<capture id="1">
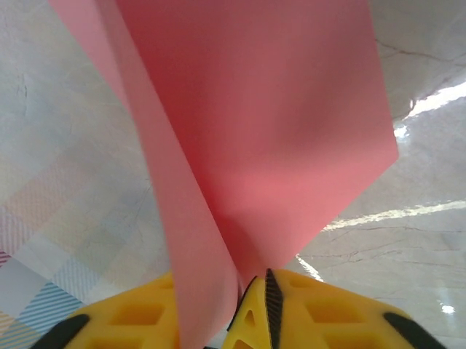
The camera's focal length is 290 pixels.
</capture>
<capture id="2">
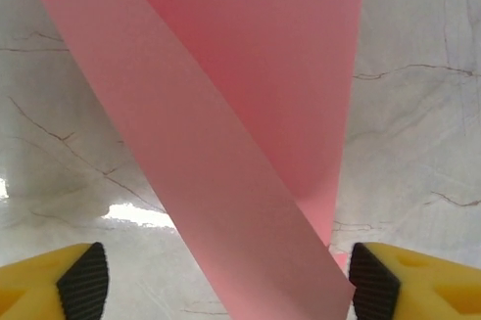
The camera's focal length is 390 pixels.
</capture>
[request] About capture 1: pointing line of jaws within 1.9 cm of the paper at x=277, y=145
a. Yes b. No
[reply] b
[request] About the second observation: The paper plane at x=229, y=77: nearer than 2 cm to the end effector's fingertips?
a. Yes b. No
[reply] b
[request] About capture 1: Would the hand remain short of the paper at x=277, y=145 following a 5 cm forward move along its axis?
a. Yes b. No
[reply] b
